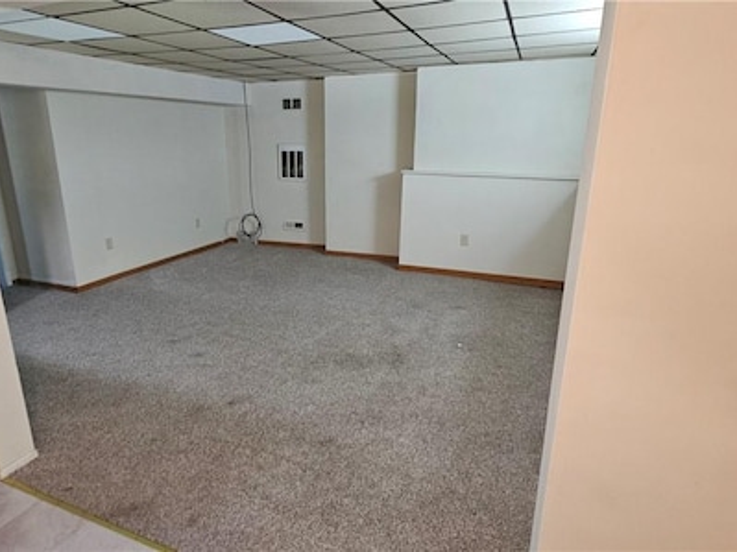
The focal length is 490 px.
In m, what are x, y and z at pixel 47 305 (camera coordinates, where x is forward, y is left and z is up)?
(3.97, 2.78, -0.26)

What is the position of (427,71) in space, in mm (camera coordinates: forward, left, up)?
(4827, -552, 1995)

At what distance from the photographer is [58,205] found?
4152mm

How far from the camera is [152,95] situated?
458 centimetres

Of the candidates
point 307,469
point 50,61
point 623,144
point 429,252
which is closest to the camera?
point 623,144

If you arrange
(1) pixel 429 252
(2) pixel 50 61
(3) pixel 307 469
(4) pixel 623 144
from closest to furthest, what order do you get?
(4) pixel 623 144, (3) pixel 307 469, (2) pixel 50 61, (1) pixel 429 252

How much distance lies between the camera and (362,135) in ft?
18.0

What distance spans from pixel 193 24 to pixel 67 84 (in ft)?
5.36

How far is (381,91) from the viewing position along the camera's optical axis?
5288mm

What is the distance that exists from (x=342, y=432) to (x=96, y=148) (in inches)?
147

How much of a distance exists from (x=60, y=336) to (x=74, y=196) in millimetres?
1536

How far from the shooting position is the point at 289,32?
3.11 m

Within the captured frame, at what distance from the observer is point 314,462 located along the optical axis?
83.9 inches

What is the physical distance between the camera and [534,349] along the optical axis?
3.41 metres

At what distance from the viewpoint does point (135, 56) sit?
3869 mm

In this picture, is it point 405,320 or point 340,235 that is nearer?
point 405,320

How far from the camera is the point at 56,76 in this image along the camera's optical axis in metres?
3.63

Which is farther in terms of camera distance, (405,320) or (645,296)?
(405,320)

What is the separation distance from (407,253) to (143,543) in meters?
4.06

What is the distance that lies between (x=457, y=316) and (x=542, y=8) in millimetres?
2218

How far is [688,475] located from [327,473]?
1464 mm

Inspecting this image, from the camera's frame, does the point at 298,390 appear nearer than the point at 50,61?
Yes

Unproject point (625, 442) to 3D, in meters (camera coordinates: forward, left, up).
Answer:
(0.92, -0.45, -0.30)
